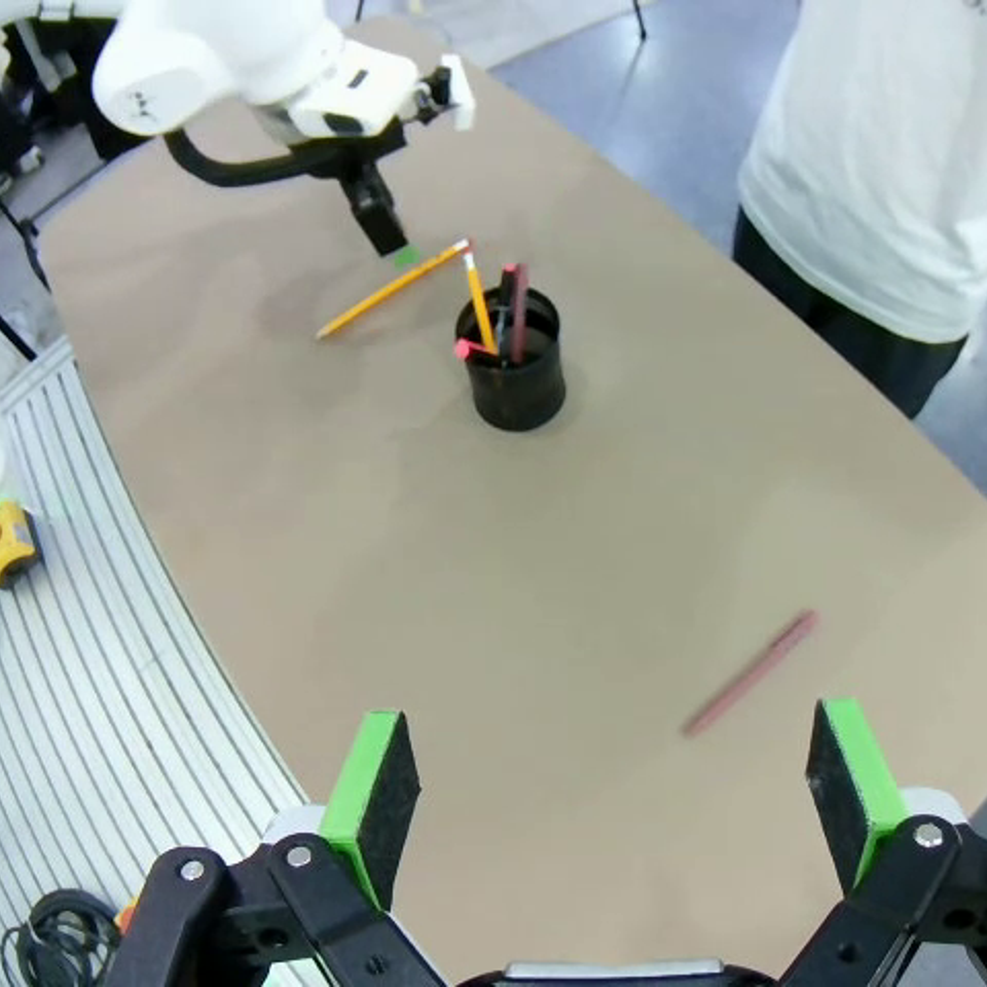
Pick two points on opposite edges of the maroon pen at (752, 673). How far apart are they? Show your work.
Physical size ≈ 13.9 cm
Endpoints: (688, 735), (815, 614)
Size in pixels = sqrt((815 - 688)^2 + (735 - 614)^2) = 175 px
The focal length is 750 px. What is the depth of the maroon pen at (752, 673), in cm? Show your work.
Depth = focal length * physical size / size in pixels = 750 * 13.9 / 175 = 59.6 cm
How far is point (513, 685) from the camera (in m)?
0.562
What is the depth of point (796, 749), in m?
0.541
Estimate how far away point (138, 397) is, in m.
0.662
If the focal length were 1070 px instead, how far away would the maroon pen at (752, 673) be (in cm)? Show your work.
Depth = focal length * physical size / size in pixels = 1070 * 13.9 / 175 = 85.0 cm
